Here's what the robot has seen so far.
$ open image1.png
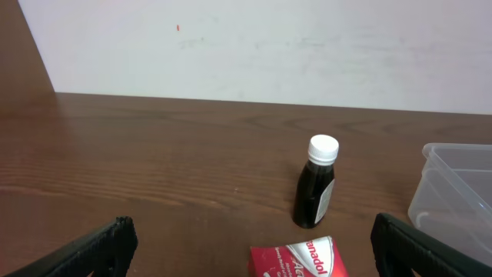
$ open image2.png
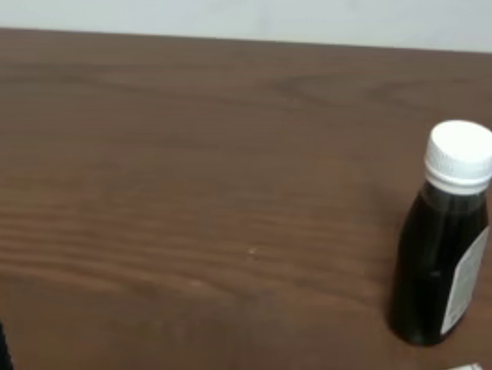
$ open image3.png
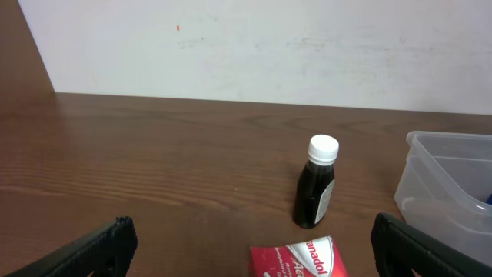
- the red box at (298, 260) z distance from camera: 0.228m
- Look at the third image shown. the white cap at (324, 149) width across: 0.030m
